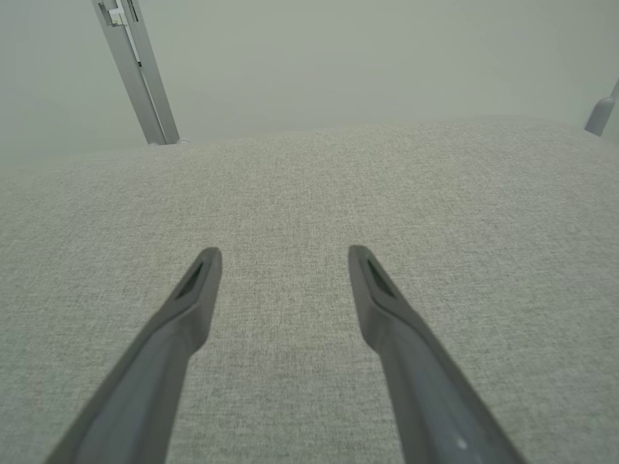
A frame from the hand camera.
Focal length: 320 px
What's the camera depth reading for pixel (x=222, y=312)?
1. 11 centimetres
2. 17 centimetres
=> 2
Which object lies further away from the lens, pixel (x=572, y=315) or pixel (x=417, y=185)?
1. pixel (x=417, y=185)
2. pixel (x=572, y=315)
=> 1
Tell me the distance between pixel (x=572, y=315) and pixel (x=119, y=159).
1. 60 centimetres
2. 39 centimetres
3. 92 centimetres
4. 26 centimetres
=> 2
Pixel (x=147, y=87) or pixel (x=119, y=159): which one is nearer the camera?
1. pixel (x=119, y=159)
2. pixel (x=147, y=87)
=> 1
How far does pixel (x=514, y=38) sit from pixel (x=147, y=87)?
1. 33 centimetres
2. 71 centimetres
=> 2
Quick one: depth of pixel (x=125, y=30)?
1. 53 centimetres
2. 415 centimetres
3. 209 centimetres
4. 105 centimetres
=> 1
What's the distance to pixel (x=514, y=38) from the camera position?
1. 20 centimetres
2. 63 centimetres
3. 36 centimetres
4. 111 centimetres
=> 2
